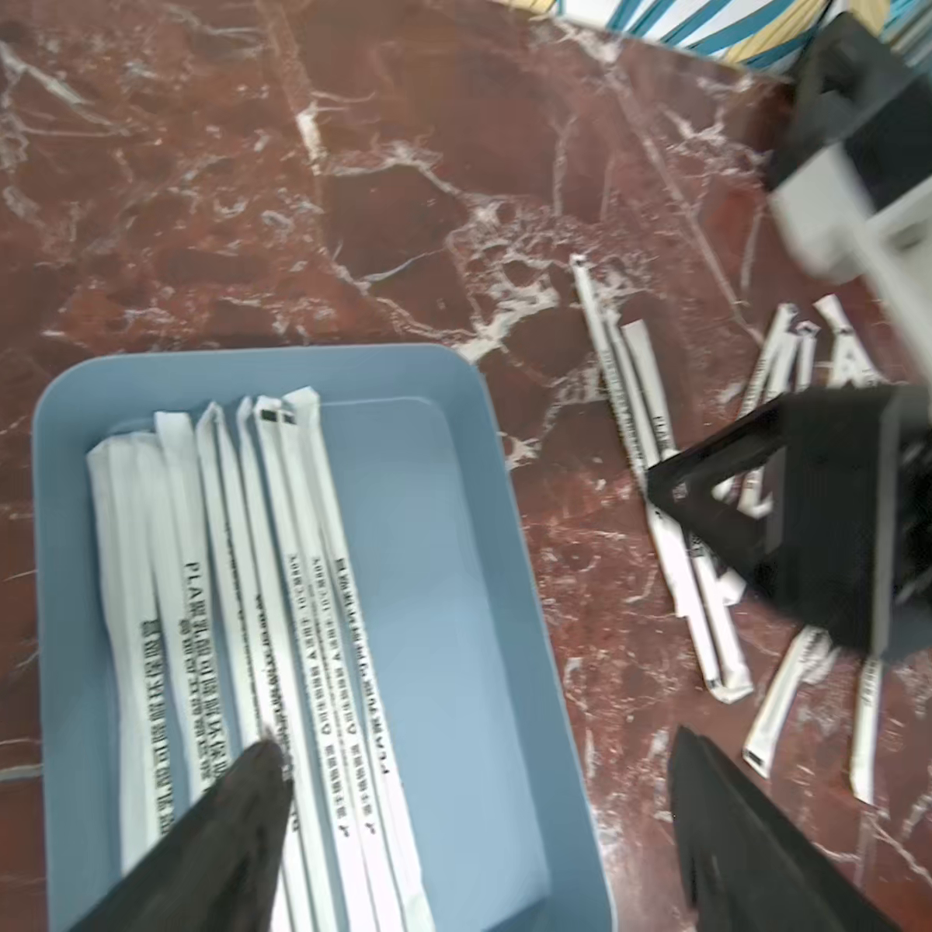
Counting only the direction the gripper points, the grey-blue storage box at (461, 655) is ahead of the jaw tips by 12.8cm.
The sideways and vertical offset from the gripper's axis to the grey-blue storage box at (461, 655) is 0.8cm to the left and 10.7cm down.
